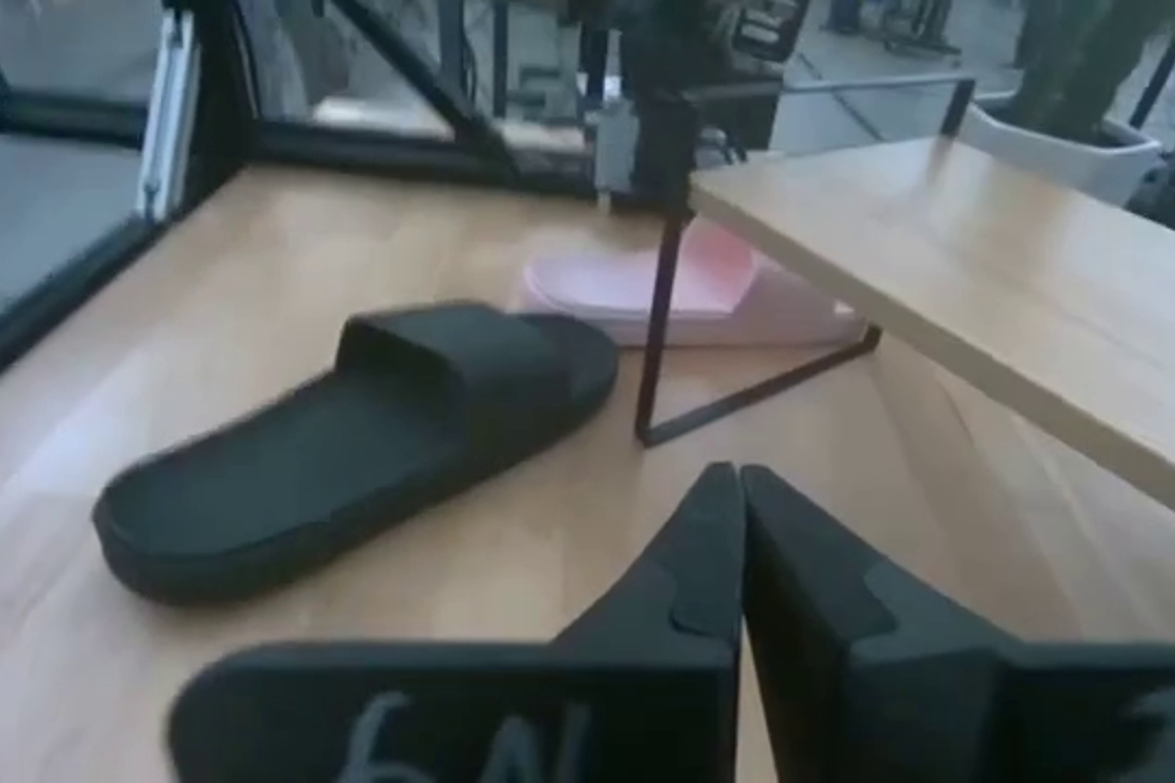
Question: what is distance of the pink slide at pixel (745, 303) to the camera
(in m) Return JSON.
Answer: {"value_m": 0.443}

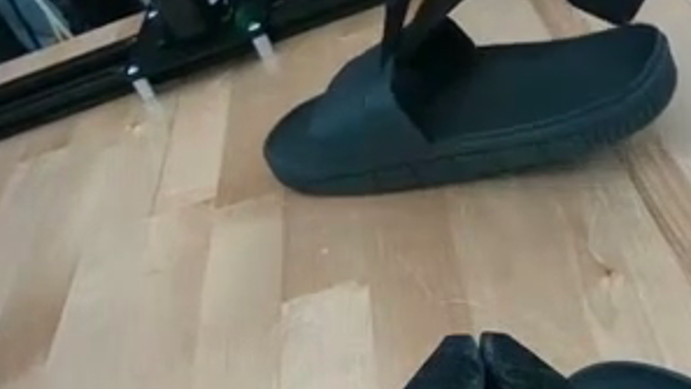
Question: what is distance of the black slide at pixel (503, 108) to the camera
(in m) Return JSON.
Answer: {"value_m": 0.398}

